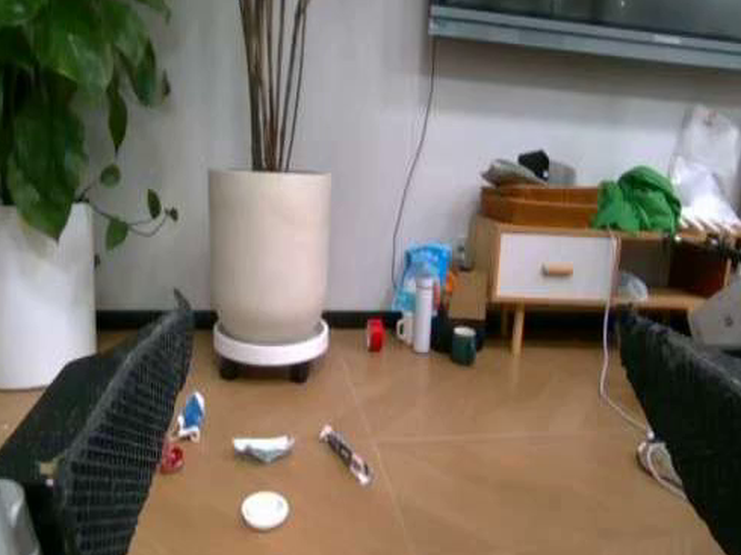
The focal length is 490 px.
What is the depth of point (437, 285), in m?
1.893
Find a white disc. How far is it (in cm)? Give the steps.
Position in the image: (266, 507)
Edges: (241, 511), (288, 511)
Apparent size = 288 − 241 = 47 px
True size ≈ 9.6 cm
Distance from the camera = focal length × true size / apparent size = 490 × 9.6 / 47 = 100.1 cm
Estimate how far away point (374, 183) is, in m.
2.012
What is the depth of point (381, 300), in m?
2.104
